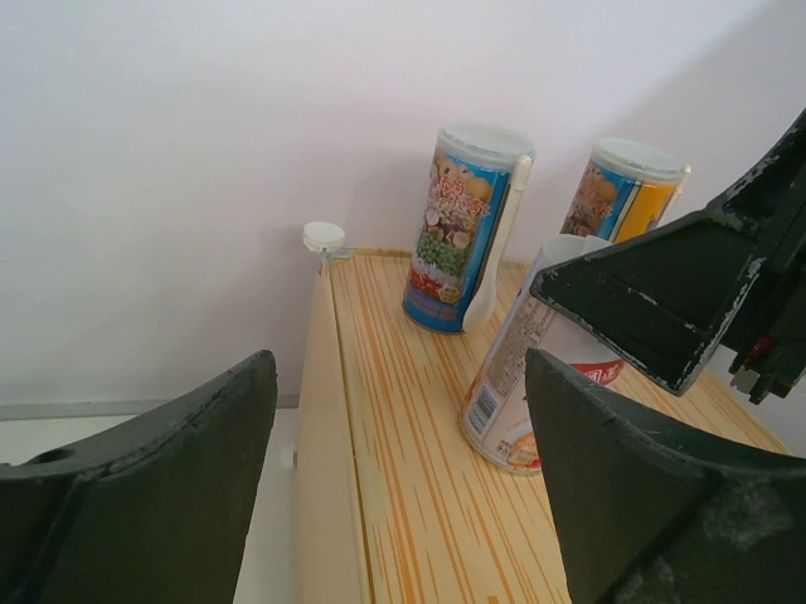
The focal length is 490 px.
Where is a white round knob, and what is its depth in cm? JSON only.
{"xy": [320, 235], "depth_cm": 41.7}
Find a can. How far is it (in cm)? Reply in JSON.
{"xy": [474, 160], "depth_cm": 30.1}
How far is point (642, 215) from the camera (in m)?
0.36
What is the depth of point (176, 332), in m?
0.58
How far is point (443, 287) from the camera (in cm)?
35.3
